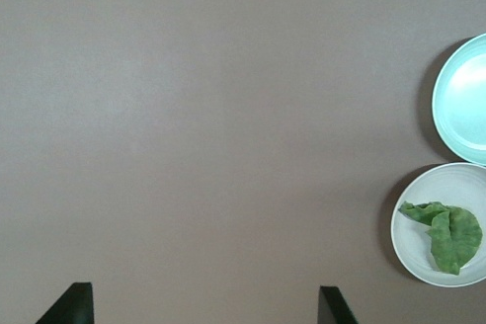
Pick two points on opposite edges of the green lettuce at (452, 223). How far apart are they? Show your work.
Real size ≈ 7.3 cm
Opposite edges: (431, 238), (469, 212)
Apparent size = √((469 - 431)² + (238 - 212)²) = 46 px
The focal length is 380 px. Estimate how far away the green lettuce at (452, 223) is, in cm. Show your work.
Depth = focal length · real size / apparent size = 380 · 7.3 / 46 = 60.3 cm
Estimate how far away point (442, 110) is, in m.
0.573
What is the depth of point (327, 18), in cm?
56.9
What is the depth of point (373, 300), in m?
0.630
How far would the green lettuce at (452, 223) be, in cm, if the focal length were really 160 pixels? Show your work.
Depth = focal length · real size / apparent size = 160 · 7.3 / 46 = 25.4 cm
